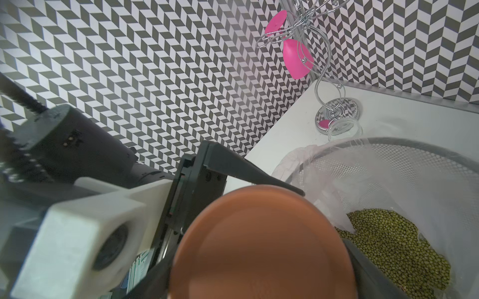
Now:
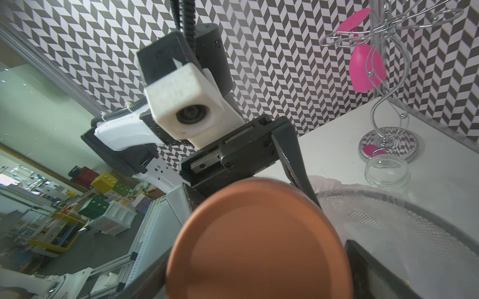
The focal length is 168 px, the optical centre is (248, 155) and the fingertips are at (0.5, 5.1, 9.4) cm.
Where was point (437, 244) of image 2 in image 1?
[400, 159]
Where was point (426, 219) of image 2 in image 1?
[386, 144]
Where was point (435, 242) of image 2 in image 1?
[398, 159]
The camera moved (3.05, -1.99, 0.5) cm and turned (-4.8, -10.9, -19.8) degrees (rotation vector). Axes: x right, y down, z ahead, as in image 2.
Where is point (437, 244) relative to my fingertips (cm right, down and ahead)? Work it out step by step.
Same point in image 1: (400, 159)
Lens distortion: small, but non-square pixels can throw off triangulation
Depth ≈ 16.1 cm
Right of the camera ≈ 18.2 cm
Down from the camera ≈ 8.0 cm
Offset = (right, down, depth) - fingertips = (18.2, 8.0, 16.1) - (0.5, 5.1, 9.4) = (17.7, 2.9, 6.7) cm
Would closing now pinch that exact spot? no
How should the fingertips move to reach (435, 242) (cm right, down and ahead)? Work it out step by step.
Same point in image 1: (398, 159)
Lens distortion: small, but non-square pixels can throw off triangulation
Depth ≈ 16.2 cm
Right of the camera ≈ 18.1 cm
Down from the camera ≈ 7.9 cm
Offset = (right, down, depth) - fingertips = (18.1, 7.9, 16.2) - (0.5, 5.1, 9.4) = (17.6, 2.8, 6.8) cm
Would closing now pinch that exact spot? no
